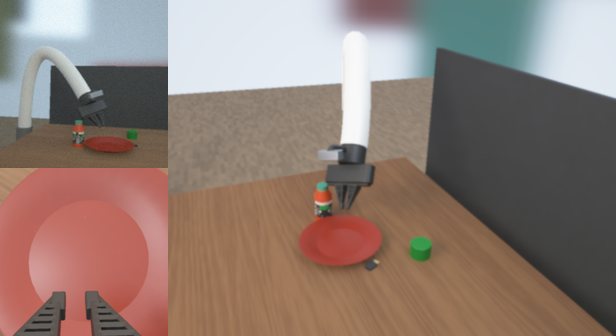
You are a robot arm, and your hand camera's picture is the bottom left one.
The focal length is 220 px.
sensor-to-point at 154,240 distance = 7.9 inches.
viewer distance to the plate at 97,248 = 8.4 inches.
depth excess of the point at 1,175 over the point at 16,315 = 1.9 inches.
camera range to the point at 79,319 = 8.1 inches.
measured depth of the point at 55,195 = 9.0 inches.
